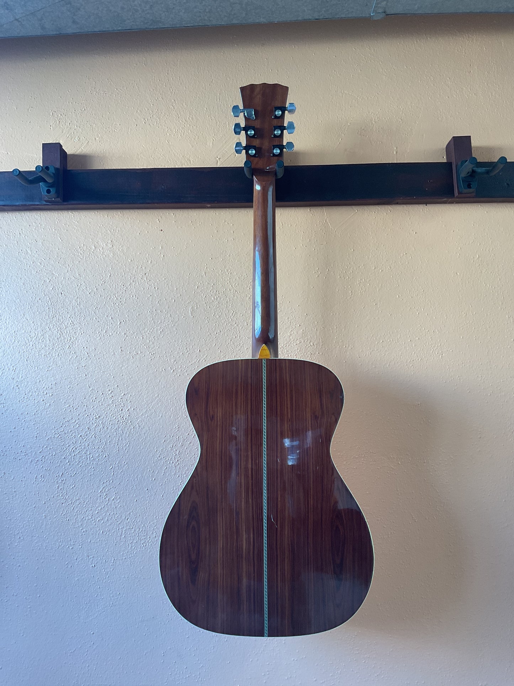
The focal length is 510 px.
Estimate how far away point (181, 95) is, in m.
1.21
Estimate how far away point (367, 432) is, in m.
1.11
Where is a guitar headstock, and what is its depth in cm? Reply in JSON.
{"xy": [264, 125], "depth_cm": 104.0}
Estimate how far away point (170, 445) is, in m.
1.13
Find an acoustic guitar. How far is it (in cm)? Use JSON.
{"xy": [266, 458], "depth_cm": 92.1}
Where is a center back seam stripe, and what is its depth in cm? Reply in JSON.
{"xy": [264, 497], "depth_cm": 91.2}
